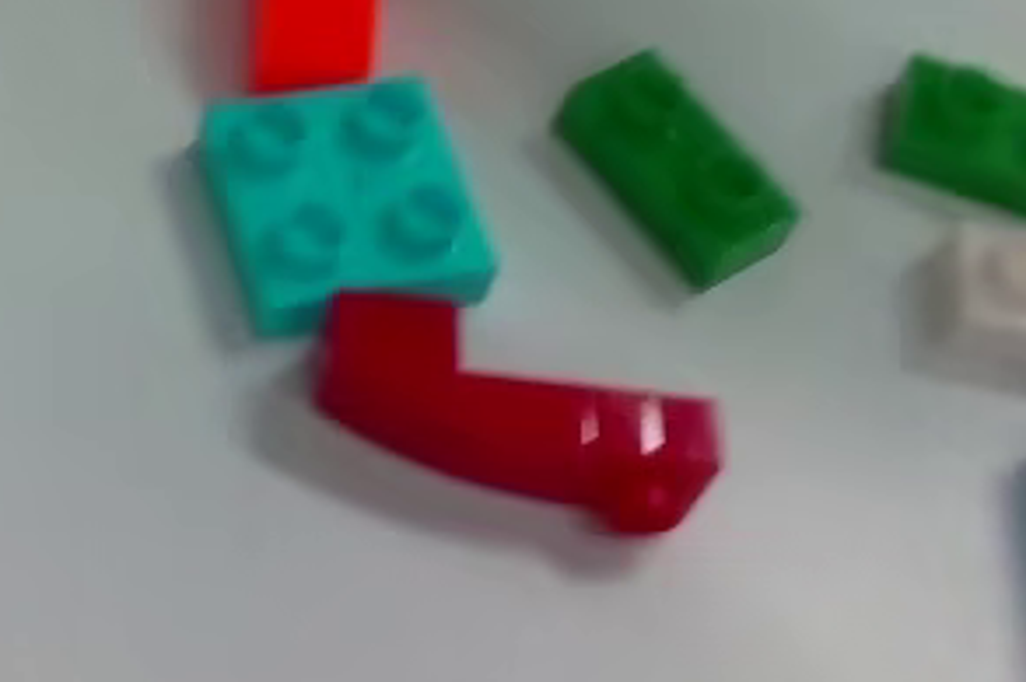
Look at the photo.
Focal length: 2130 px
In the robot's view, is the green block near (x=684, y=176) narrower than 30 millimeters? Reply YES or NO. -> YES
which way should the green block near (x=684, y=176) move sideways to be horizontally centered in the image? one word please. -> left
